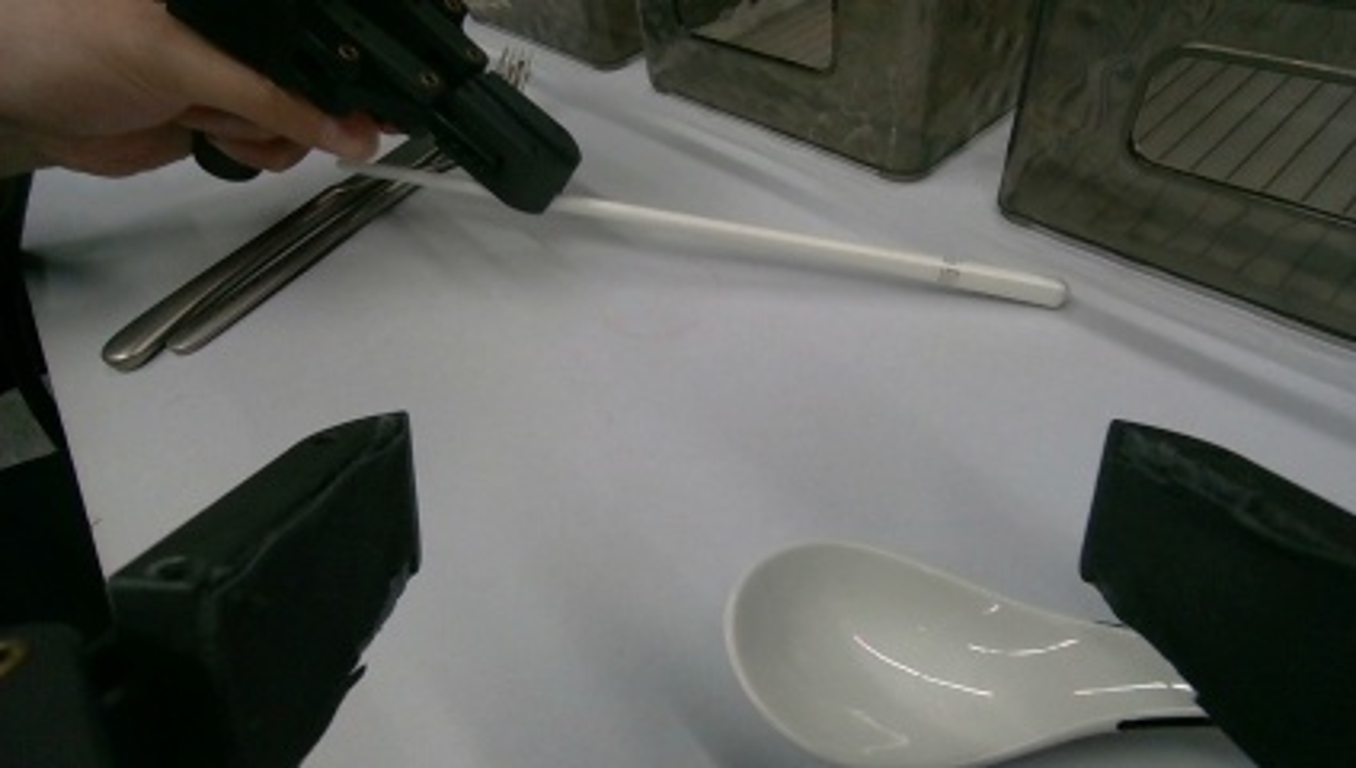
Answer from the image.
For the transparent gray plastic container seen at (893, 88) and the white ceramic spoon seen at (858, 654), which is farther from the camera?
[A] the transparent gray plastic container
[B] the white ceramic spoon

[A]

